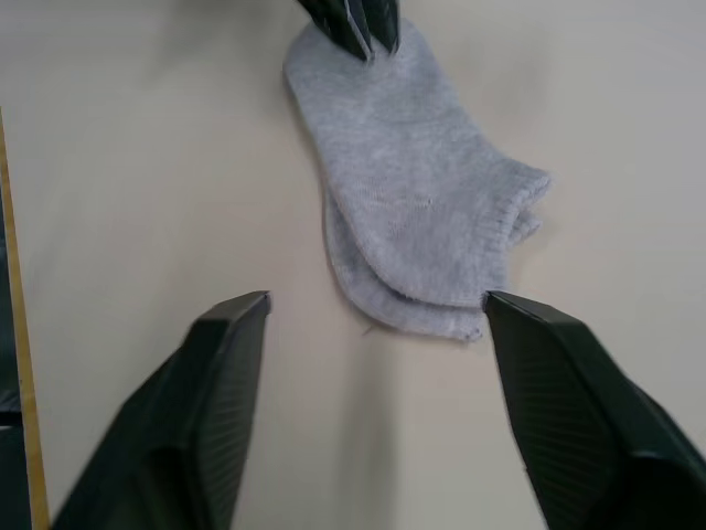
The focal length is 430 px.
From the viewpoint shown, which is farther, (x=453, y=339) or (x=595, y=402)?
(x=453, y=339)

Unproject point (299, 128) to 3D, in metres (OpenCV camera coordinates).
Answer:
(-0.024, -0.059, 0.193)

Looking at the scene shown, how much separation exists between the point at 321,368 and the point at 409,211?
0.07m

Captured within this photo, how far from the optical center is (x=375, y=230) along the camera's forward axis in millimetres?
158

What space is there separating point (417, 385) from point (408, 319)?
0.02m

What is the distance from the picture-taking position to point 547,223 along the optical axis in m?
0.17

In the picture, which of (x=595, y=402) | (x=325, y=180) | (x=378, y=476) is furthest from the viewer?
(x=325, y=180)

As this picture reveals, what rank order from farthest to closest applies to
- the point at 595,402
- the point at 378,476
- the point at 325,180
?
the point at 325,180, the point at 378,476, the point at 595,402

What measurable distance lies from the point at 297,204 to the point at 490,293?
0.09 metres

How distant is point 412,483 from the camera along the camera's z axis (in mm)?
122

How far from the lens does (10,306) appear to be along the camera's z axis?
0.13m

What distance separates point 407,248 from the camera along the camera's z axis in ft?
0.51

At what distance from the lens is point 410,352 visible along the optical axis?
14.2 cm

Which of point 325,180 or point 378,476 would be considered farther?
point 325,180

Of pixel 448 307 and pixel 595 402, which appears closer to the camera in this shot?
pixel 595 402

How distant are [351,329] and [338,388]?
0.02 m

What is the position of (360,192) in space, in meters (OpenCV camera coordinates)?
(0.003, -0.027, 0.167)

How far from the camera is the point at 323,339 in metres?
0.14

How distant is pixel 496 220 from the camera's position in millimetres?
155

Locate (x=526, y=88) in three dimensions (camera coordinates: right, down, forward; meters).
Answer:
(0.084, -0.084, 0.208)

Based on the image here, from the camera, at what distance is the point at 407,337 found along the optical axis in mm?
144

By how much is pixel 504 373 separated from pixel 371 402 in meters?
0.05

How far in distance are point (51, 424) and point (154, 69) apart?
166 mm
